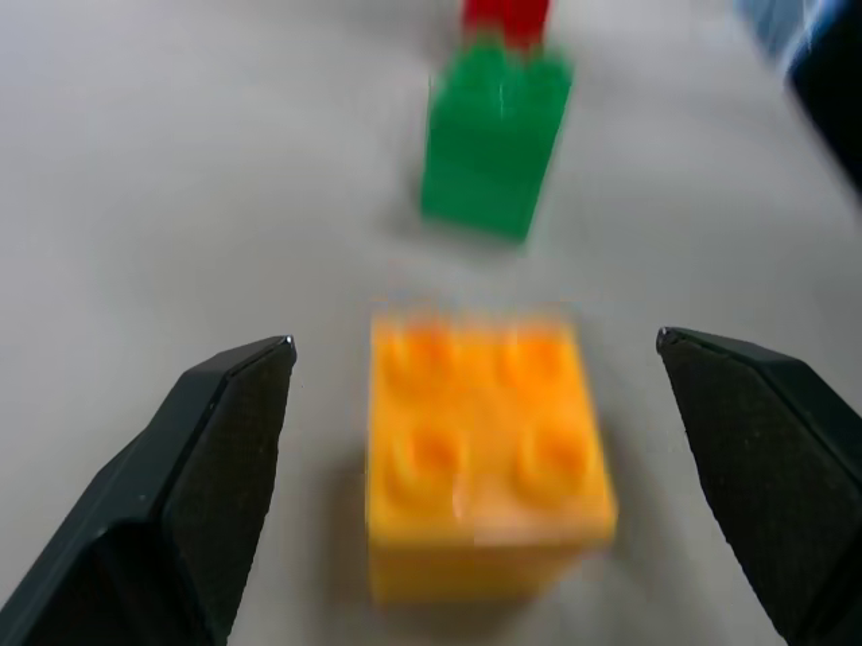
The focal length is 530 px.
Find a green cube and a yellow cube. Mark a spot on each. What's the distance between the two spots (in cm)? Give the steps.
Green cube: pixel (499, 104), depth ≈ 12.2 cm
Yellow cube: pixel (489, 494), depth ≈ 7.5 cm
Offset in the image plane ≈ 7.5 cm
Depth offset = 12.2 − 7.5 = 4.7 cm
Straight-line distance = √(offset in the image plane² + depth offset²) = √(7.5² + 4.7²) = 8.9 cm
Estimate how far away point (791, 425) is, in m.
0.07
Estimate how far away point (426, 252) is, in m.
0.14
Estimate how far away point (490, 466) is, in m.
0.08
